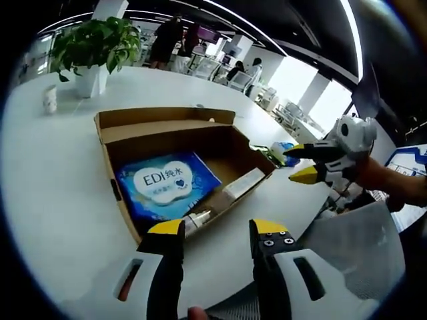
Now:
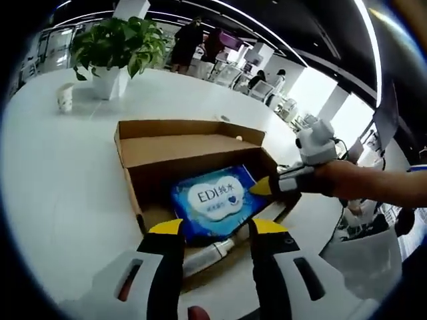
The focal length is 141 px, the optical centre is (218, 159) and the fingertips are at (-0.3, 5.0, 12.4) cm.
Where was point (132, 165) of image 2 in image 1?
[110, 141]
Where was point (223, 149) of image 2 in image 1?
[194, 127]
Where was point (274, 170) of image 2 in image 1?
[245, 145]
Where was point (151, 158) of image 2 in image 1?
[128, 135]
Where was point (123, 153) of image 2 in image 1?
[102, 134]
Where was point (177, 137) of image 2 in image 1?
[154, 122]
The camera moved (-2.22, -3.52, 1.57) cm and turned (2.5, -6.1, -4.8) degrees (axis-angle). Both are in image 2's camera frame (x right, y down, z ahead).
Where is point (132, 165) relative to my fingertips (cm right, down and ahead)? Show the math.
In image 1: (110, 141)
Lens distortion: too large to triangulate
Estimated depth ≈ 15.1 cm
Right of the camera ≈ -10.7 cm
Down from the camera ≈ 0.8 cm
Offset = (right, down, depth) − fingertips = (-10.7, 0.8, 15.1) − (-0.3, 5.0, 12.4) = (-10.4, -4.2, 2.7) cm
Between the fingers? no
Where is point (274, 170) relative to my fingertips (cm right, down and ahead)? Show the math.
In image 1: (245, 145)
Lens distortion: small
With the camera's turn undone = (245, 145) rotated by (-2.5, 6.1, 4.8) degrees = (262, 154)
Shift in y = 154 − 170 = -16 px
Pixels from centre = 154 − 159 = -5 px
Depth = (focal length × move down − pixels from centre × move ahead) ÷ shift = (141 × (-3.52) − (-5) × 1.57) ÷ (-16) = (-496.32 − (-7.85)) ÷ (-16) = -488.47 ÷ (-16) = 30.5 cm
Right of the camera ≈ 12.8 cm
Down from the camera ≈ 2.5 cm
Offset = (right, down, depth) − fingertips = (12.8, 2.5, 30.5) − (-0.3, 5.0, 12.4) = (13.1, -2.5, 18.1) cm
Between the fingers? no
